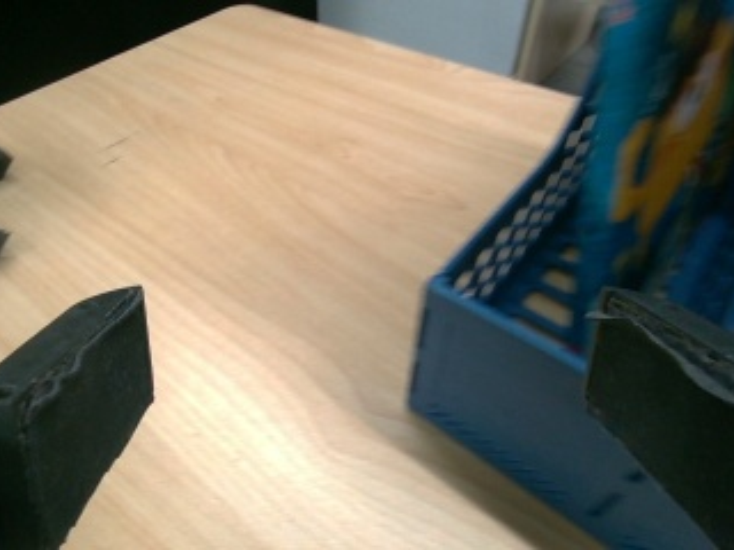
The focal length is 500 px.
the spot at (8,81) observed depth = 126 cm.
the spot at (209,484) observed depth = 21 cm.
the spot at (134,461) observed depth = 22 cm.
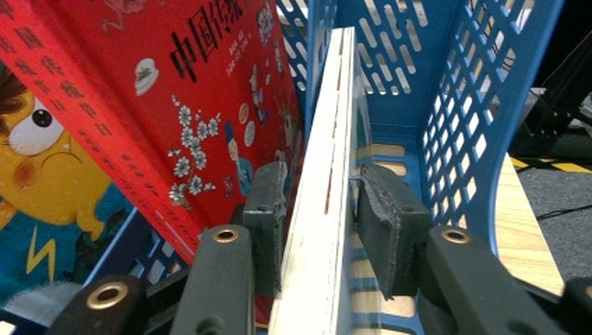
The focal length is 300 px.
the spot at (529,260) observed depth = 21 cm.
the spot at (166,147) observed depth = 9 cm.
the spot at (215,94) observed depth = 12 cm.
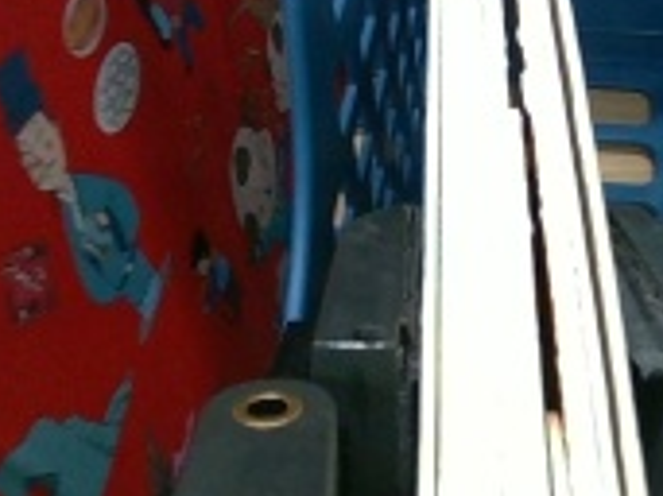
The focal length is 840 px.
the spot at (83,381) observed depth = 12 cm.
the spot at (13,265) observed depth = 11 cm.
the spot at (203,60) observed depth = 16 cm.
